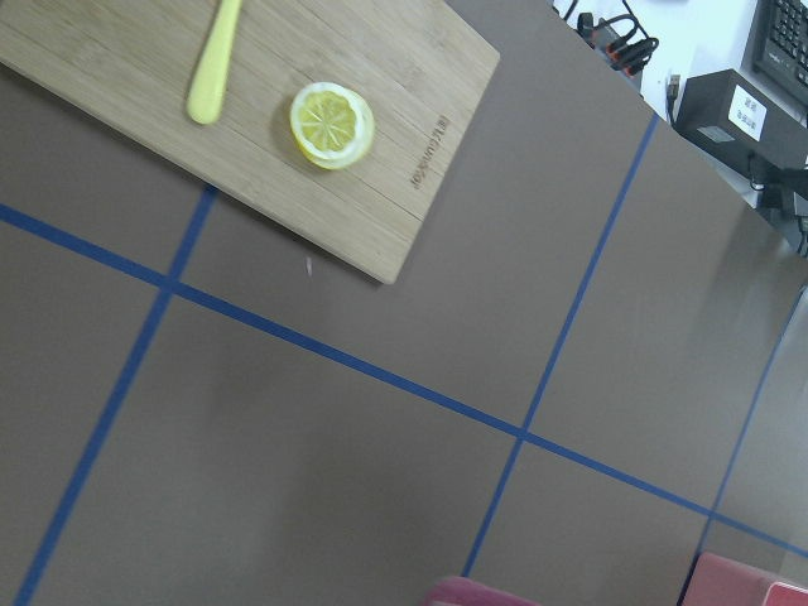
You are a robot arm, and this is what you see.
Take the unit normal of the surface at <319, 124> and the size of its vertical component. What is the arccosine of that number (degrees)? 2
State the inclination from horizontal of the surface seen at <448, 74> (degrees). 1
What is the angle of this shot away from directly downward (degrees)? 30
